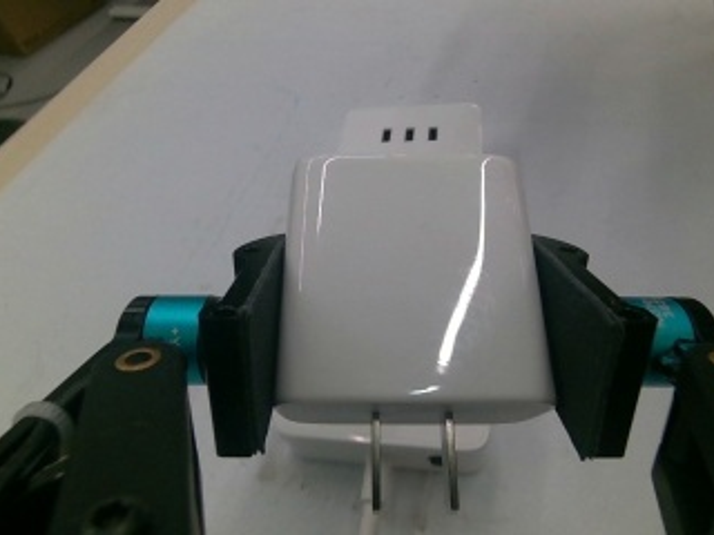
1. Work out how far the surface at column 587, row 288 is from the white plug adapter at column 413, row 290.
My estimate is 0.030m.
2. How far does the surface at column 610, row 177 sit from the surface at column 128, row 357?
Somewhere around 0.295m.
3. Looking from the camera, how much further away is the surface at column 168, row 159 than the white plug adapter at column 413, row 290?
Close to 0.276m.
